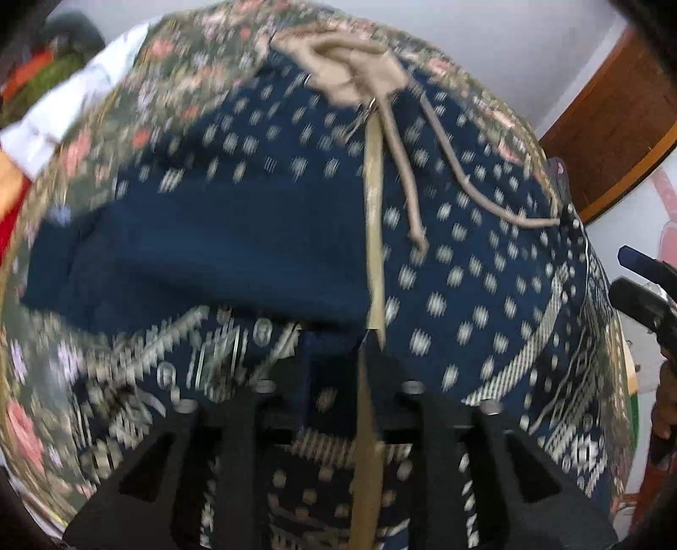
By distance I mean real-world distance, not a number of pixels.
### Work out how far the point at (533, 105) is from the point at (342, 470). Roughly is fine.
233 centimetres

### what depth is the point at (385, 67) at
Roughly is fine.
16 centimetres

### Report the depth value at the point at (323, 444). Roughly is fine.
11 centimetres

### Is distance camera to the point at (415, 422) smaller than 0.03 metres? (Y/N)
N

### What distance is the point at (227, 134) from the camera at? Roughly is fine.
16 centimetres

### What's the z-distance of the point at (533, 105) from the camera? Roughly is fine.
126 centimetres

